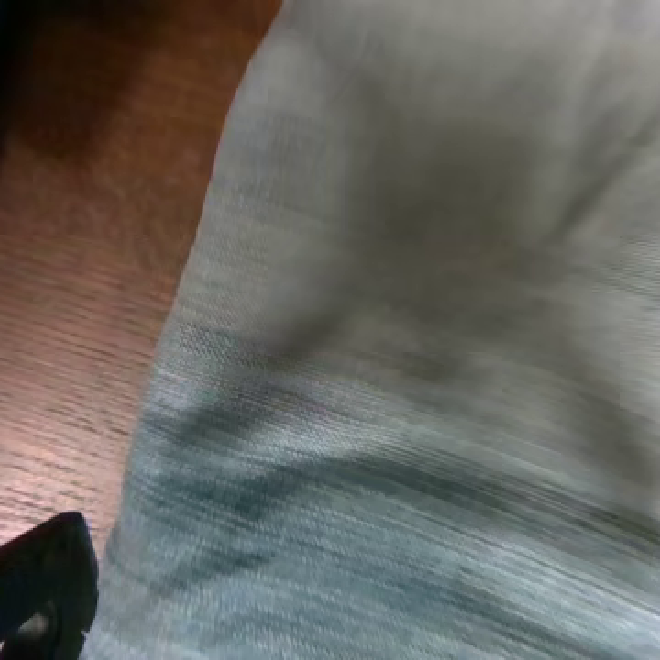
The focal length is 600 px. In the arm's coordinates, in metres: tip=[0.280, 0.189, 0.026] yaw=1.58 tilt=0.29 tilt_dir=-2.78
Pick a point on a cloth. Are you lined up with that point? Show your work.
Cloth: pixel (385, 615)
Where the gripper would land: (385, 521)
Offset right in the image ≈ 0.000 m
Offset up in the image ≈ -0.016 m
Image right, in the arm's axes = (cos(yaw), sin(yaw)) = (cos(1.58), sin(1.58)) = (-0.009, 1.000)
Image up, in the arm's axes = (-sin(yaw), cos(yaw)) = (-1.000, -0.009)
Move = offset right · image right + offset up · image up = 0.000 · (-0.009, 1.000) + (-0.016) · (-1.000, -0.009) = (0.016, 0.000) m
New position = tip + move = (0.280, 0.189) + (0.016, 0.000) = (0.296, 0.189) m
Length of the move = √(0.016² + 0.000²) = 0.016 m
Lined up (within 0.02 m)? 0.016 < 0.02, so yes
